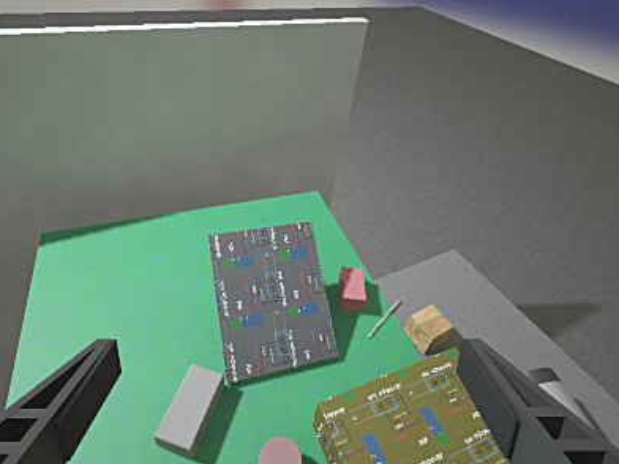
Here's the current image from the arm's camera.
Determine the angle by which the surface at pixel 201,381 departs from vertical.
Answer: roughly 90 degrees
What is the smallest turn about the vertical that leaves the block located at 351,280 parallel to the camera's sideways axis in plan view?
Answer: roughly 89 degrees
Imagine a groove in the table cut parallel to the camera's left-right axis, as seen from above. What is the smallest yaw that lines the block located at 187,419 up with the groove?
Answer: roughly 76 degrees
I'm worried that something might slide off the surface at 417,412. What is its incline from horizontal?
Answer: roughly 0 degrees
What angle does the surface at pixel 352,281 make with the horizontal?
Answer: roughly 0 degrees
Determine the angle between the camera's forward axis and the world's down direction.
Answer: roughly 46 degrees
